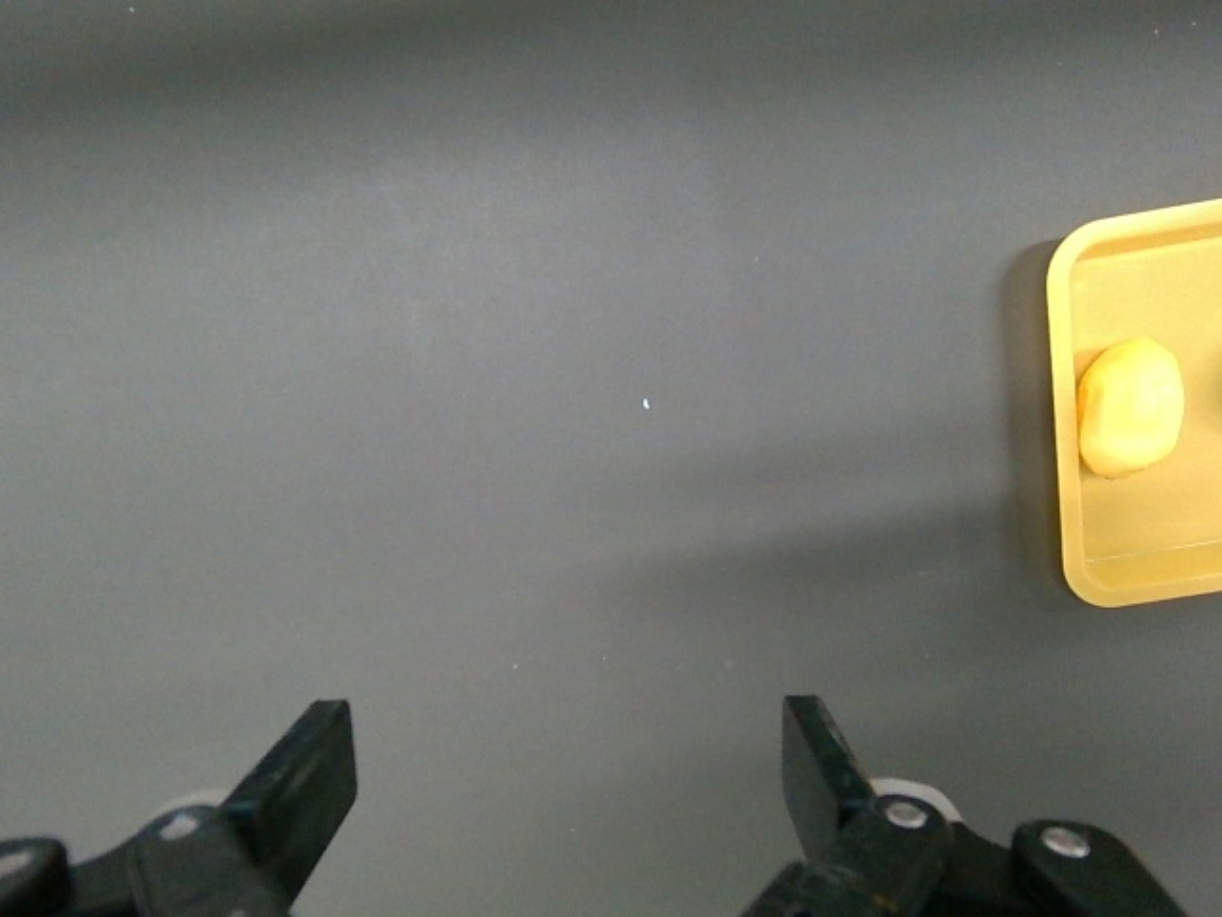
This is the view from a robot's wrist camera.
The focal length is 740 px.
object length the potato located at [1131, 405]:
8.4 centimetres.
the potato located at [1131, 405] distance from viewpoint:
46.7 centimetres.
